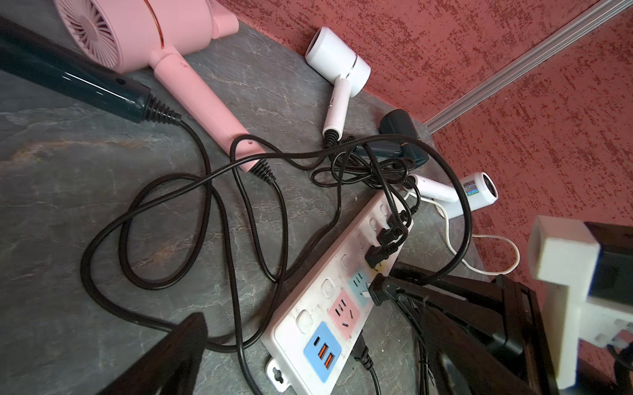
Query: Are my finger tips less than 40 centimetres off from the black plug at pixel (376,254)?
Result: yes
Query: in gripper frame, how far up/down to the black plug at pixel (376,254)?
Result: down by 10.0 centimetres
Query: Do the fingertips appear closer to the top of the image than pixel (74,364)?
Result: yes
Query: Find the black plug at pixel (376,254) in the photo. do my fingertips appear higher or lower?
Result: lower
